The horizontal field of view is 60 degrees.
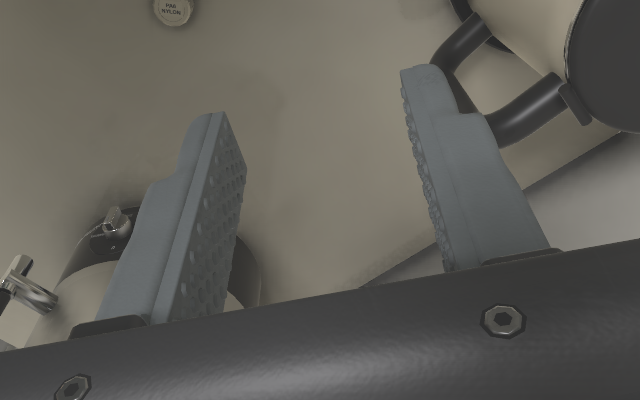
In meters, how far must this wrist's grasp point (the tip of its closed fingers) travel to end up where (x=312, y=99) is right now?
0.41

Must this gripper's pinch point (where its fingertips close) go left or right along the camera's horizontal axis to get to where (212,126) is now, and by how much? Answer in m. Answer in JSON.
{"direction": "left", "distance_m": 0.027}

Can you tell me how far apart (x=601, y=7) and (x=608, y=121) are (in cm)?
7.0

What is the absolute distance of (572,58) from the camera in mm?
296

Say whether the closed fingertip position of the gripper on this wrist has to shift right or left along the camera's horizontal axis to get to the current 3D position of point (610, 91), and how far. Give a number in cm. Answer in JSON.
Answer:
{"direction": "right", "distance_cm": 16.0}

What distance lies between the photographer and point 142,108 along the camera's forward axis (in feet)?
1.82

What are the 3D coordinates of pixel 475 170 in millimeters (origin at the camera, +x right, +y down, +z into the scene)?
(28, -5, 101)

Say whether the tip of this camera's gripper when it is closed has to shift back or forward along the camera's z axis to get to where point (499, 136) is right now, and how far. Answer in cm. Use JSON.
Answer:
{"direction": "forward", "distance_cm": 18.7}

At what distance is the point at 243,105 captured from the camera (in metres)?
0.55

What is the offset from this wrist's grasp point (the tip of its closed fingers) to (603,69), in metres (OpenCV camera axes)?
(0.152, -0.048, 0.144)

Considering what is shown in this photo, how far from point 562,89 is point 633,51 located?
0.04 metres

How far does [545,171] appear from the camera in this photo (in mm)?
602

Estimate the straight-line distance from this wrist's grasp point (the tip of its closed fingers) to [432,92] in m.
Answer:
0.04

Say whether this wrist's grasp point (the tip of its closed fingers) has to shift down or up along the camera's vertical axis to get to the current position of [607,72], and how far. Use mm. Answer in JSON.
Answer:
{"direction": "up", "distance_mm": 47}

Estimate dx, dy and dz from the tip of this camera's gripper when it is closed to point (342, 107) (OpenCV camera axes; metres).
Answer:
(0.023, -0.071, 0.403)

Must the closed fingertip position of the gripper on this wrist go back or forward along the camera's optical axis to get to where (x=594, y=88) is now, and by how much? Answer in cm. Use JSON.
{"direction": "forward", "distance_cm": 15.2}

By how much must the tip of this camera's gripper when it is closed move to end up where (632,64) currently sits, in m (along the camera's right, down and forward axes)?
(0.165, -0.050, 0.140)

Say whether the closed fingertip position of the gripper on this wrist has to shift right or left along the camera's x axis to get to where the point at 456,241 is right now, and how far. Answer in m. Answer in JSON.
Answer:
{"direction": "right", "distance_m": 0.022}

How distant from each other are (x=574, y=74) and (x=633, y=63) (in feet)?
0.09

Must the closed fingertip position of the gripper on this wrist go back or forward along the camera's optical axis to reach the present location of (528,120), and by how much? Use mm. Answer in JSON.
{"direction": "forward", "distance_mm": 178}
